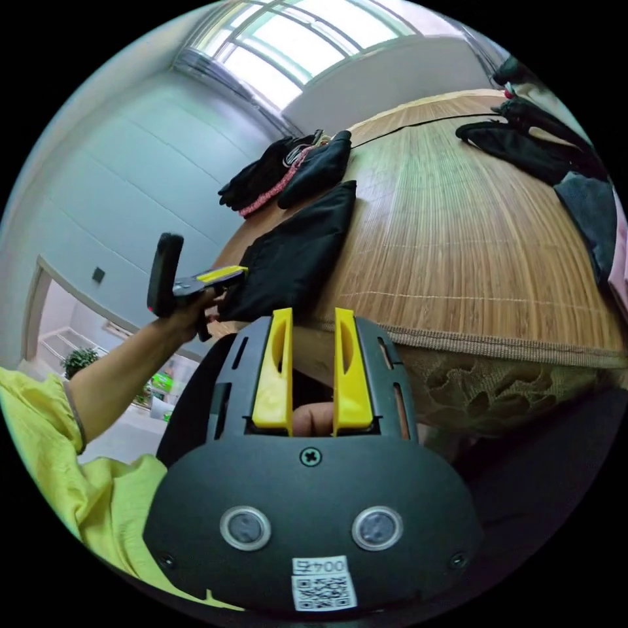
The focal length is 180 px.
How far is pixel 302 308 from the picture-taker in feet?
0.866

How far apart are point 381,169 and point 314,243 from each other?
0.925 feet

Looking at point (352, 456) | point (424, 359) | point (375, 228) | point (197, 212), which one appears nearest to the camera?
point (352, 456)

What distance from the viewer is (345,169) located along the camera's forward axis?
0.447m

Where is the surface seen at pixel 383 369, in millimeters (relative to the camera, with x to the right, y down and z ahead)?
(31, 23, 77)

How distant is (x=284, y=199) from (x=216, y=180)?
1533mm

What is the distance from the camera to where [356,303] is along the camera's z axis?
20.7 centimetres

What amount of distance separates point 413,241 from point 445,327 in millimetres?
118

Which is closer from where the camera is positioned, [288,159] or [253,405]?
[253,405]

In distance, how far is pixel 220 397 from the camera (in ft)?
0.216

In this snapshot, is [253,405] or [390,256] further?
[390,256]

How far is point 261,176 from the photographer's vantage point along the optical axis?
725 mm

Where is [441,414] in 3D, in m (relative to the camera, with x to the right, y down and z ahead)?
(0.134, 0.102, 0.152)

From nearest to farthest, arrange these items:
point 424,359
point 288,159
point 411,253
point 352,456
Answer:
point 352,456
point 424,359
point 411,253
point 288,159

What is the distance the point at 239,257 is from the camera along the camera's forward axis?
2.297 ft

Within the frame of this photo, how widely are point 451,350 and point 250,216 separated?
124.9 cm

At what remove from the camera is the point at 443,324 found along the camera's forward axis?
0.135 m

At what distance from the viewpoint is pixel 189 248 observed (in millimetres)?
1315

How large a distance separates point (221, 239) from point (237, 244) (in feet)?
2.929

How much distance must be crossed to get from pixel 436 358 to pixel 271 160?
0.970 meters

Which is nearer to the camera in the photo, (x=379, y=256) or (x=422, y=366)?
(x=422, y=366)

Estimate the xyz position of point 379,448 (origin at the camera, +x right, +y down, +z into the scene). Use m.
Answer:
(0.020, 0.039, 0.045)

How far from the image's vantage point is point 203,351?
5.105ft
